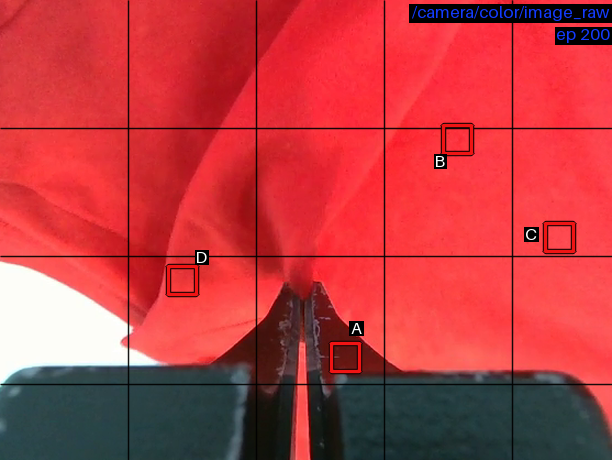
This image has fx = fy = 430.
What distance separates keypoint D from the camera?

Around 15.7 centimetres

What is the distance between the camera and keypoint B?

Around 14.6 centimetres

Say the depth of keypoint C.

Around 16.5 centimetres

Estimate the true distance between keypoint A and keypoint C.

Around 12.3 centimetres

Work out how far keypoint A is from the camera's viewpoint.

Around 8.4 centimetres

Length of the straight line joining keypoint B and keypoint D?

Around 10.9 centimetres

